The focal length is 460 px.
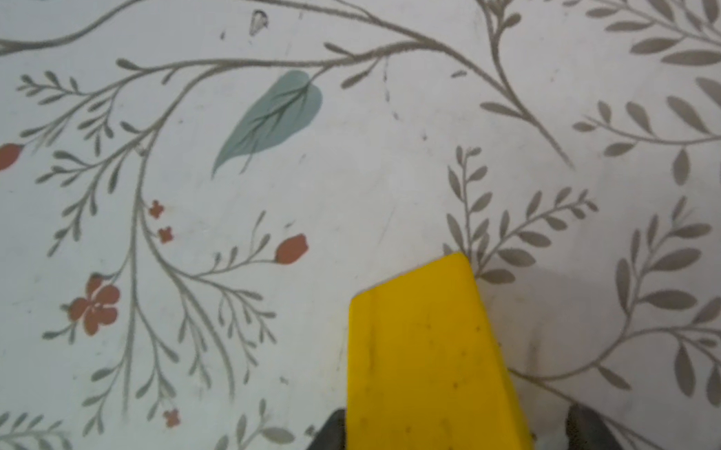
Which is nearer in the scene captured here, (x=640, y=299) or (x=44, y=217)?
(x=640, y=299)

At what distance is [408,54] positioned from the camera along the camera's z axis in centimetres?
11.3

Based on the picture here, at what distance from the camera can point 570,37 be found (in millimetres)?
101

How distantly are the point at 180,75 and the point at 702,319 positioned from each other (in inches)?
5.48

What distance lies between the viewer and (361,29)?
0.387ft

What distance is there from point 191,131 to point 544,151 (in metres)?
0.090

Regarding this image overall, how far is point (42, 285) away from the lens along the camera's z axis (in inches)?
5.46

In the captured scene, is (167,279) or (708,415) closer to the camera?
(708,415)

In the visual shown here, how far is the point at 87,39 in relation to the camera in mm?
142

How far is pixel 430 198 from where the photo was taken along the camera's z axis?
0.358 feet

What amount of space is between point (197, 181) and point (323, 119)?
3.5cm

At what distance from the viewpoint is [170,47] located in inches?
5.28

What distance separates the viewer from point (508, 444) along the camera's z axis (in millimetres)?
74

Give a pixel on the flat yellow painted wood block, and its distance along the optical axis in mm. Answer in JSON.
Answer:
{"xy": [422, 345], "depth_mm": 90}

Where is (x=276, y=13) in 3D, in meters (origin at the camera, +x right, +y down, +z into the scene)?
(-0.021, -0.053, 0.126)

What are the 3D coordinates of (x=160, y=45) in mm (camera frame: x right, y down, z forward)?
(-52, -46, 135)

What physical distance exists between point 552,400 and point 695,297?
0.038 m
